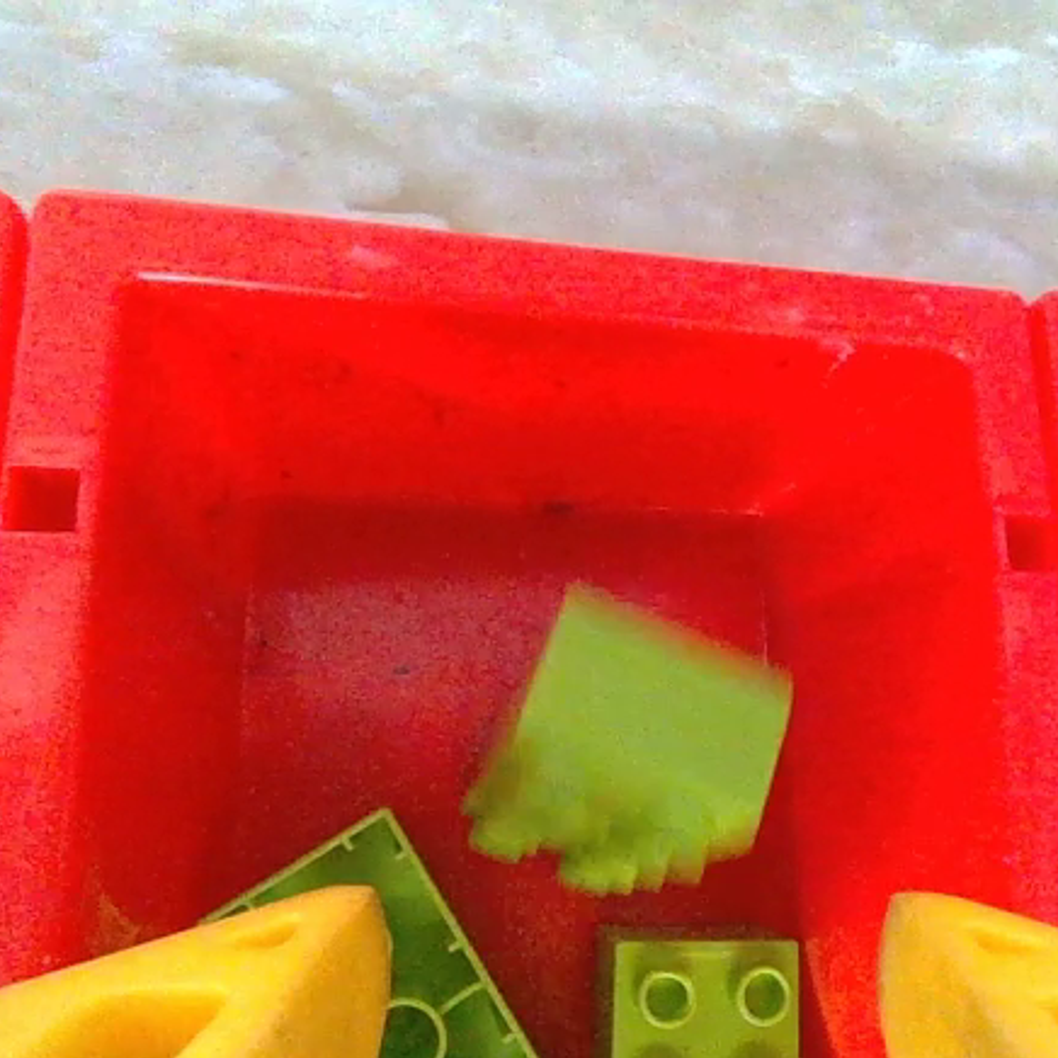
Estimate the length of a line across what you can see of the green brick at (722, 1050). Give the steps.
True span ≈ 3.1 cm
Edges: (610, 1050), (799, 1050)
Apparent span = 799 - 610 = 189 px
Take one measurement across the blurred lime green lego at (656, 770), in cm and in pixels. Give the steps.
True span ≈ 3.3 cm
Edges: (515, 711), (761, 814)
Apparent span = √((761 - 515)² + (814 - 711)²) = 267 px
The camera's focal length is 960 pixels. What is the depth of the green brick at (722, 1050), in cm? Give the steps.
Distance = focal length · true span / apparent span = 960 · 3.1 / 189 = 15.7 cm
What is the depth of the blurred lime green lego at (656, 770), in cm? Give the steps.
Distance = focal length · true span / apparent span = 960 · 3.3 / 267 = 11.9 cm
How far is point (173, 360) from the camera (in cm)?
11.0
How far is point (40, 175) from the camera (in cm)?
18.0
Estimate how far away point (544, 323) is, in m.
0.113
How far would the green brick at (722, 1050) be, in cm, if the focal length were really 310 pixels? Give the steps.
Distance = focal length · true span / apparent span = 310 · 3.1 / 189 = 5.1 cm
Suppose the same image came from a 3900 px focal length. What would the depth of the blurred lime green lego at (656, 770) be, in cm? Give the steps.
Distance = focal length · true span / apparent span = 3900 · 3.3 / 267 = 48.2 cm
